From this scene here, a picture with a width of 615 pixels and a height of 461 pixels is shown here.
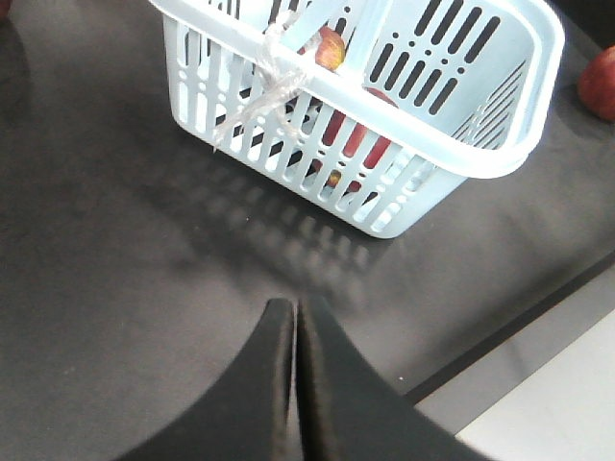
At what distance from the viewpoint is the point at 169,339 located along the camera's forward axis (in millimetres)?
319

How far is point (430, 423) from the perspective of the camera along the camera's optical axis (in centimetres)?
6.7

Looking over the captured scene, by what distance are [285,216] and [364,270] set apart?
0.254ft

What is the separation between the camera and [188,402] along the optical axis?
0.30 m

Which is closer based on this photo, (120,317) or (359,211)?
(120,317)

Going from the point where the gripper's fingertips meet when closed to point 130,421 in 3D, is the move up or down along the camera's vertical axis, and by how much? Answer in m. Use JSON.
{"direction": "down", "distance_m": 0.097}

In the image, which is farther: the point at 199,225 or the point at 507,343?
the point at 199,225

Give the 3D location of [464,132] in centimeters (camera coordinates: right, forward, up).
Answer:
(14.2, 40.5, 6.7)

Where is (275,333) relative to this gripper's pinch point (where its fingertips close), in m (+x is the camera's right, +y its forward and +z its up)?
(-0.005, -0.026, 0.006)

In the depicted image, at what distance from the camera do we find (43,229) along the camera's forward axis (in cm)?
33.9

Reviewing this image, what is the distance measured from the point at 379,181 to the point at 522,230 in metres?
0.20

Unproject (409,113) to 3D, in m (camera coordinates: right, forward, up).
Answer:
(0.110, 0.467, 0.096)

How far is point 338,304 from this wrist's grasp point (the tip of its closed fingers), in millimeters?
246

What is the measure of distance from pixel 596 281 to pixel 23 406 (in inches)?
15.14

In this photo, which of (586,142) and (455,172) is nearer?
(455,172)

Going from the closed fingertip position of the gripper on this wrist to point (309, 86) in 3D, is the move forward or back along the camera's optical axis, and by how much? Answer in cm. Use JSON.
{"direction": "forward", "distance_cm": 14.7}

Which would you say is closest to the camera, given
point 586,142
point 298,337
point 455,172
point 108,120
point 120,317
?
point 298,337

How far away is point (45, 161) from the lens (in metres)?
0.37

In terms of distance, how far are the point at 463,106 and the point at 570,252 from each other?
166 mm

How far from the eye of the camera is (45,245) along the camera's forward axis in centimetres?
33.3

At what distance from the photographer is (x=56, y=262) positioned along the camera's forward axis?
329 mm

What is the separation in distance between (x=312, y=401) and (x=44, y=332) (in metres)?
0.28

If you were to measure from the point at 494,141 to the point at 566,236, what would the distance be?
212 millimetres

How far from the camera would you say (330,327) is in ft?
0.32

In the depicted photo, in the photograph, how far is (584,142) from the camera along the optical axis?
52.6cm

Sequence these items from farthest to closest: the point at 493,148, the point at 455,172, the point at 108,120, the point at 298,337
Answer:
1. the point at 108,120
2. the point at 493,148
3. the point at 455,172
4. the point at 298,337

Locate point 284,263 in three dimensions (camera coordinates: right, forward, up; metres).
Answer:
(-0.010, 0.369, -0.041)
